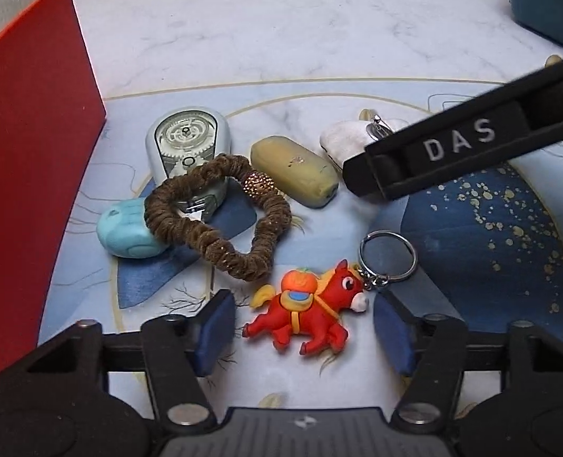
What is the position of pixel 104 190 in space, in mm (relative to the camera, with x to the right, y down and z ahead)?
(-104, -21, 215)

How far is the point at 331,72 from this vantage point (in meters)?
0.286

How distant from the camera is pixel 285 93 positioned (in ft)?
0.883

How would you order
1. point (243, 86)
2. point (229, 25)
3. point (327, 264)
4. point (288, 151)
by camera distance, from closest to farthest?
point (327, 264) < point (288, 151) < point (243, 86) < point (229, 25)

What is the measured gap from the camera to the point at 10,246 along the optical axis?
0.472ft

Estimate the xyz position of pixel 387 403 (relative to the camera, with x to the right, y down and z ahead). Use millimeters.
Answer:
(41, 70, 142)

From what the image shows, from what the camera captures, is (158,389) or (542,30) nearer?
(158,389)

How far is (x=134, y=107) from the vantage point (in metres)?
0.264

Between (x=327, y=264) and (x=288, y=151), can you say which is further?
(x=288, y=151)

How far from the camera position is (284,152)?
20.5 centimetres

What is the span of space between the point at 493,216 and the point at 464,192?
0.022m

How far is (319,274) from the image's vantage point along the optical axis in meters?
0.181

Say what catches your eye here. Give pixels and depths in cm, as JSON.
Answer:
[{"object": "red rubber horse keychain", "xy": [306, 310], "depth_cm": 15.4}]

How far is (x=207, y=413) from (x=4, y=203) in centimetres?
13.8

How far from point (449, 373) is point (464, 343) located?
18mm

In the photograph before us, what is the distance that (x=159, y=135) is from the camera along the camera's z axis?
8.71 inches

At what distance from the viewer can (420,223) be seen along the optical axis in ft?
0.646

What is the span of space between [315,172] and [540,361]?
0.473 feet
